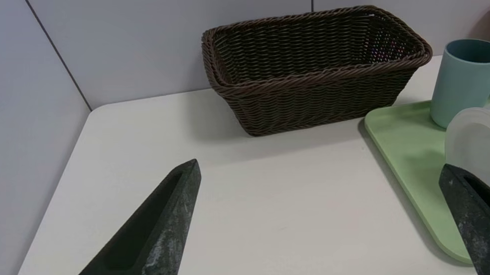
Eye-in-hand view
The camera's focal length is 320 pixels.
Input: Longest visible extent of the cup at (473, 53)?
Output: Estimated 11.9 centimetres.
Input: Edge to edge, how wide is the cup at (473, 53)?
Output: My estimate is 6.8 centimetres.
Input: what depth is the cup at (473, 53) at
Output: Depth: 42.3 centimetres.
Input: need distance the brown basket at (335, 70) to the cup at (473, 53)
Output: roughly 19.1 centimetres
